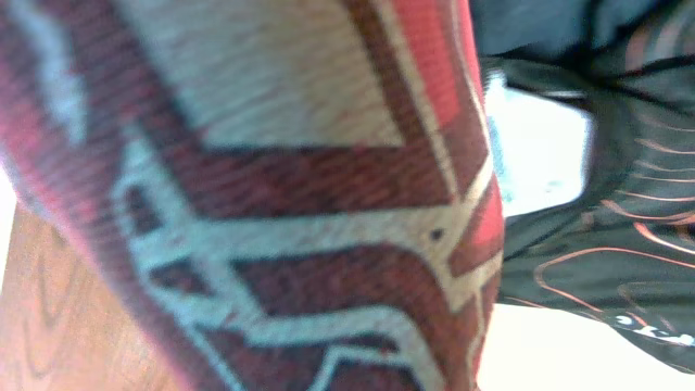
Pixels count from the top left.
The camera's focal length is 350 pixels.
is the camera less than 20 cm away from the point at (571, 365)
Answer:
no
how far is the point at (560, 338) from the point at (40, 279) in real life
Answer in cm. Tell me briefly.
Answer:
The estimated distance from the point at (560, 338) to the point at (40, 279) is 61.9 cm.
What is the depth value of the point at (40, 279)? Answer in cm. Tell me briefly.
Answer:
From the viewpoint of this photo, the point at (40, 279) is 47.9 cm away.
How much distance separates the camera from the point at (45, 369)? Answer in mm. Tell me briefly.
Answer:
The point at (45, 369) appears at a camera distance of 515 mm.
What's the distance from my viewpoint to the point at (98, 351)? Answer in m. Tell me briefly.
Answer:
The distance from the camera to the point at (98, 351) is 0.467 m.
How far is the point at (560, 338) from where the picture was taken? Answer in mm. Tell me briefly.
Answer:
From the viewpoint of this photo, the point at (560, 338) is 262 mm away.
